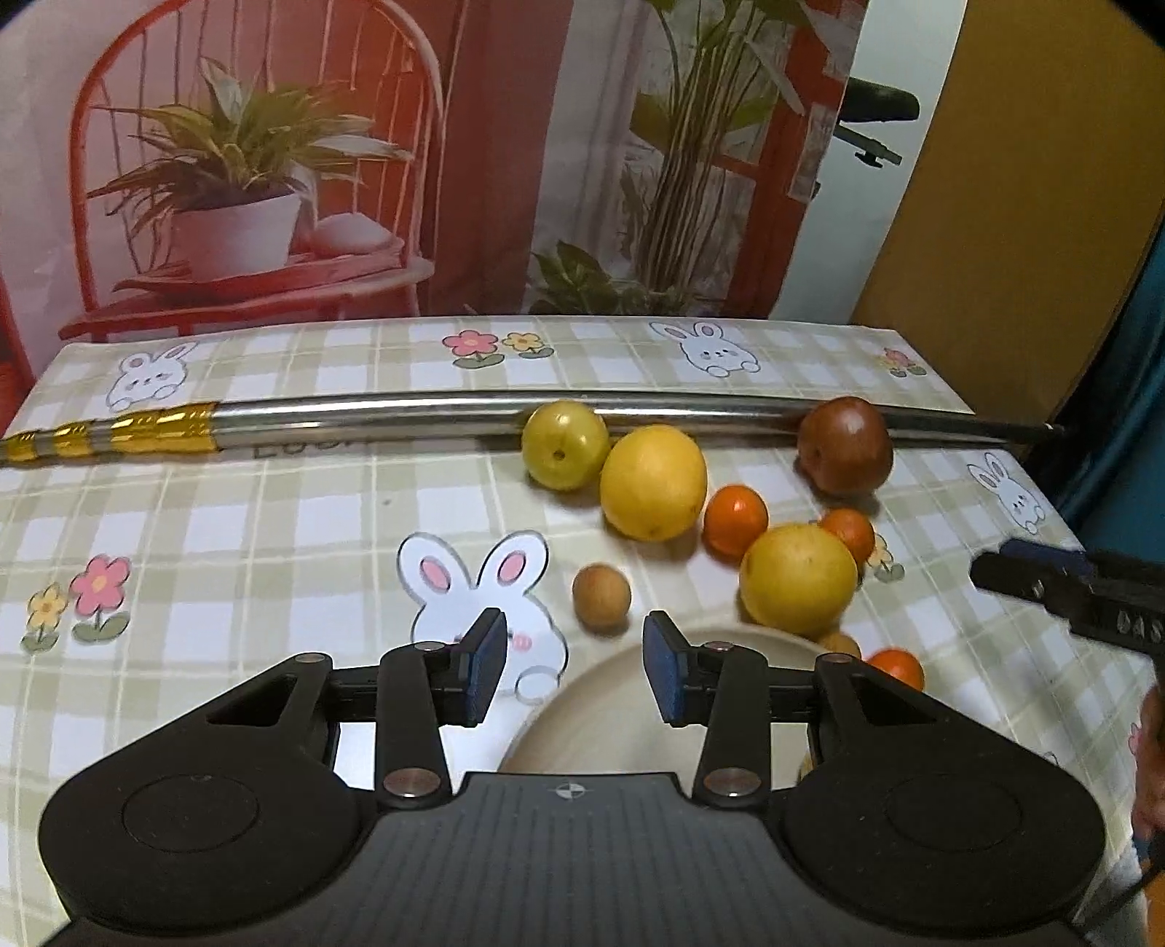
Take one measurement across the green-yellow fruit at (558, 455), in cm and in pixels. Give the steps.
Physical span ≈ 4.8 cm
Edge pixels: (545, 488), (582, 403)
Apparent span = √((582 − 545)² + (488 − 403)²) = 93 px
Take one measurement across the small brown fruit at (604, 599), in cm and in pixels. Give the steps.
Physical span ≈ 2.6 cm
Edge pixels: (572, 599), (631, 599)
Apparent span = 631 − 572 = 59 px
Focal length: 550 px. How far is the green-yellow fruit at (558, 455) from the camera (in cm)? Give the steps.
Distance = focal length × physical span ÷ apparent span = 550 × 4.8 ÷ 93 = 28.4 cm
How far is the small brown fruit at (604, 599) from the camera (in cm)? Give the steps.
Distance = focal length × physical span ÷ apparent span = 550 × 2.6 ÷ 59 = 24.2 cm
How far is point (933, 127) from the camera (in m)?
0.413
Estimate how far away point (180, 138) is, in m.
0.332
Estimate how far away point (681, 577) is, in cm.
27.4
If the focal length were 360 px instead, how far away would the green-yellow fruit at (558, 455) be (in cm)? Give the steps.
Distance = focal length × physical span ÷ apparent span = 360 × 4.8 ÷ 93 = 18.6 cm
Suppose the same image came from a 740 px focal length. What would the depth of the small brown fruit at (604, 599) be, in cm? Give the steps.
Distance = focal length × physical span ÷ apparent span = 740 × 2.6 ÷ 59 = 32.6 cm
